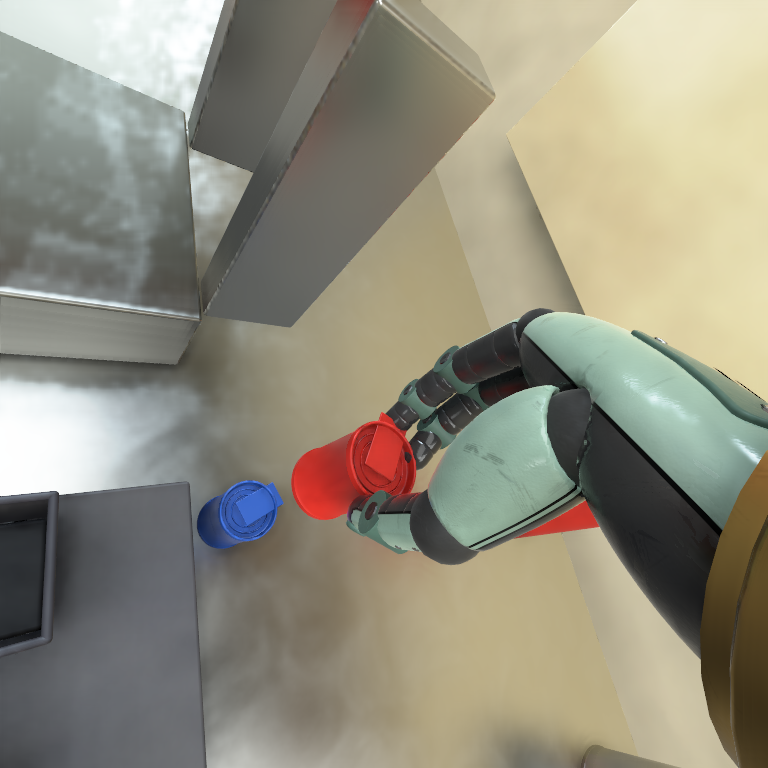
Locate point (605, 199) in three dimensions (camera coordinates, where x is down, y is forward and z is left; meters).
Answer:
(-0.334, 0.718, -0.401)

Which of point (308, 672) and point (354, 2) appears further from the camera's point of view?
point (308, 672)

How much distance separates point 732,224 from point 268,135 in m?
0.67

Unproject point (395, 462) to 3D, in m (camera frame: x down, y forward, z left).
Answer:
(0.030, 0.153, -0.004)

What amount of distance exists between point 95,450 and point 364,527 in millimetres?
186

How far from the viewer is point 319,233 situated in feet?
0.60

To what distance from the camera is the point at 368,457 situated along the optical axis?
14.5cm

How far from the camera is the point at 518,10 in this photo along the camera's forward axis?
95.1 centimetres

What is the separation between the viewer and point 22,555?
0.541ft

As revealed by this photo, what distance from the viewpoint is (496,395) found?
0.14m

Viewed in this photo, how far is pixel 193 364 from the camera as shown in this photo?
0.27 meters

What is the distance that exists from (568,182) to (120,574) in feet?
2.95

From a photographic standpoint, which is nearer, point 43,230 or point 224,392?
point 43,230

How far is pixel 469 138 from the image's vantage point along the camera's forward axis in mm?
1052

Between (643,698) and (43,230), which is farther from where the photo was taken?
(643,698)

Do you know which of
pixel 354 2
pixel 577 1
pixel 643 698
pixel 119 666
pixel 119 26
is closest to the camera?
pixel 354 2

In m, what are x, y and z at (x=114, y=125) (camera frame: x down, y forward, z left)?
(-0.156, 0.239, 0.163)

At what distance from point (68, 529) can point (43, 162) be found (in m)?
0.18

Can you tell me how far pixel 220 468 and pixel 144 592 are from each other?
0.08m

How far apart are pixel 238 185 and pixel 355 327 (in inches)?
6.57

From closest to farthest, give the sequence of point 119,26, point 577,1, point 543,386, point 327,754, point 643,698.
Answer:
1. point 543,386
2. point 327,754
3. point 119,26
4. point 643,698
5. point 577,1

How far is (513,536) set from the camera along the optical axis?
0.08 m

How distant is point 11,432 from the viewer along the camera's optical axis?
20.2 centimetres
